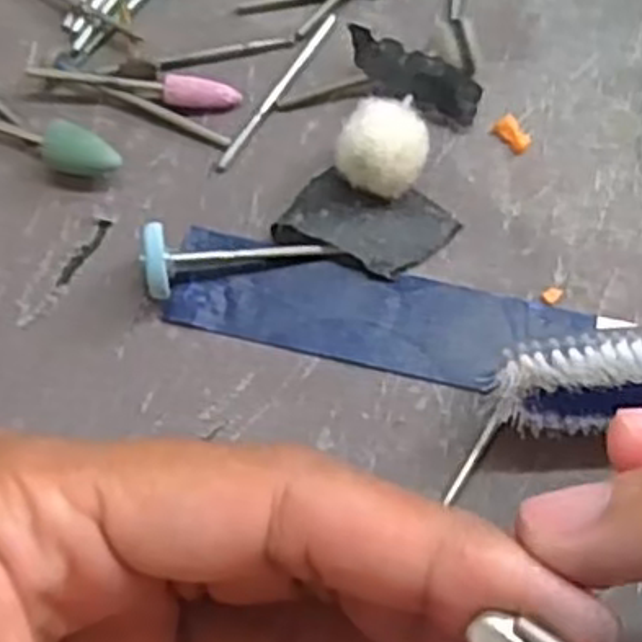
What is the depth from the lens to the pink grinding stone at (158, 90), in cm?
21.3
